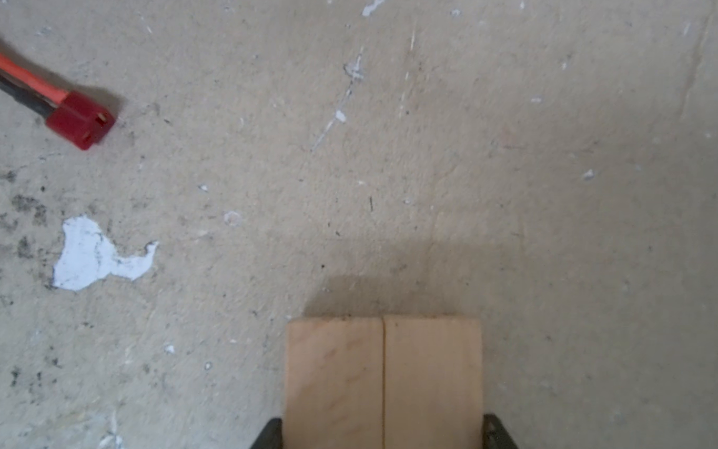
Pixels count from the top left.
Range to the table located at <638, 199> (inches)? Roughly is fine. 4 in
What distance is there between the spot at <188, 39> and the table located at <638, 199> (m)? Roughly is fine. 0.15 m
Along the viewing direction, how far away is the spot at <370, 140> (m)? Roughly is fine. 0.11 m
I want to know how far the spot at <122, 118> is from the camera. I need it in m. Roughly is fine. 0.12 m
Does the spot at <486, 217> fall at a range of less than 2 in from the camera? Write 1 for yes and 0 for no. 0
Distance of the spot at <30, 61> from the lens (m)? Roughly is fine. 0.12 m
